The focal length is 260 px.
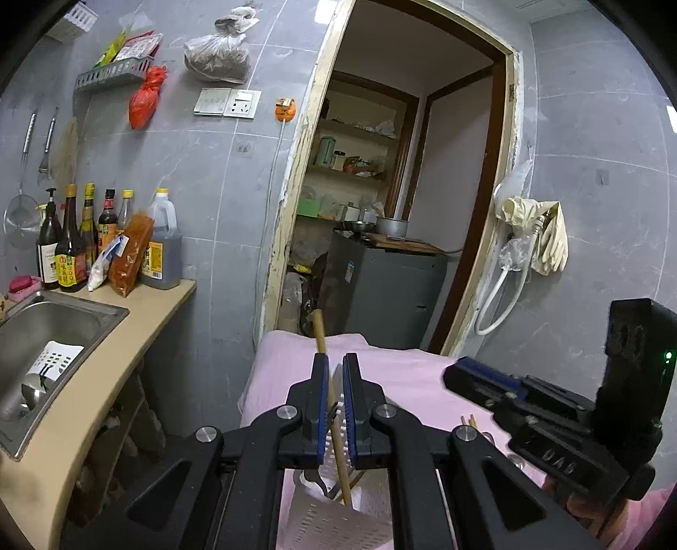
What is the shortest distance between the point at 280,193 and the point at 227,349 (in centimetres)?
49.7

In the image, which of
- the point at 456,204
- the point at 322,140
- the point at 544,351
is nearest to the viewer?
the point at 544,351

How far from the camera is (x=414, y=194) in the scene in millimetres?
1741

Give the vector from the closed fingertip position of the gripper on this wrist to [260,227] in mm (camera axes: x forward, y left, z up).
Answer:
(529, 196, 213)

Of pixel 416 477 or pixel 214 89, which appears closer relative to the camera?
pixel 416 477

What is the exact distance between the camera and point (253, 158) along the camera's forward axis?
0.584 meters

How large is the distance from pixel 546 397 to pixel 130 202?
2.939 feet

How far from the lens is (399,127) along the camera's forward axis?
1743mm

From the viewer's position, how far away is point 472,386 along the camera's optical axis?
139 millimetres

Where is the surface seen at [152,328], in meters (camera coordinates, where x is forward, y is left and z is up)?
(0.412, 0.353, -0.066)

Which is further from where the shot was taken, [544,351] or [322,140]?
[322,140]

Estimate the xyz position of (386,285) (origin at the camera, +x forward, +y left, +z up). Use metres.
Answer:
(1.195, -0.240, 0.040)

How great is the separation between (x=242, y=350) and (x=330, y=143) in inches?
65.33

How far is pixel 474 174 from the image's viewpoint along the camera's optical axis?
43.18 inches

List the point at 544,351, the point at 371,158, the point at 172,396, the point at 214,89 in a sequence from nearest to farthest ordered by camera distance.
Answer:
1. the point at 214,89
2. the point at 544,351
3. the point at 172,396
4. the point at 371,158

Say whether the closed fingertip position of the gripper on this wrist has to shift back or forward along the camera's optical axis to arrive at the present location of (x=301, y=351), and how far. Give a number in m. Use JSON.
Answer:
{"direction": "forward", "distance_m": 0.325}

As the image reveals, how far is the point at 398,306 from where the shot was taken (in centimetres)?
125.4

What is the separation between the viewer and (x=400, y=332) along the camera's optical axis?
4.323 feet

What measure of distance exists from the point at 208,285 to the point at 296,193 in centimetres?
35.4

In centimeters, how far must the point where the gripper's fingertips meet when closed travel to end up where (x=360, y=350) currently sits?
39.1

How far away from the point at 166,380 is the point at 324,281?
1081 millimetres

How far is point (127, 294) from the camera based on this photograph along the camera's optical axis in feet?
1.593

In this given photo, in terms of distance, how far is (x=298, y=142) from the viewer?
59.8 cm

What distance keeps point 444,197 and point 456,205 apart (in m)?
0.157

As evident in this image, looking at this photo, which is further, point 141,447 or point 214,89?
point 141,447

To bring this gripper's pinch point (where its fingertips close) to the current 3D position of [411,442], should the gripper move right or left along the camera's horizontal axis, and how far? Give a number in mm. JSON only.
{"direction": "right", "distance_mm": 23}

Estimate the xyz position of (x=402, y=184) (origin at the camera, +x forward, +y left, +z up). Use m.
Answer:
(1.834, -0.518, 0.848)
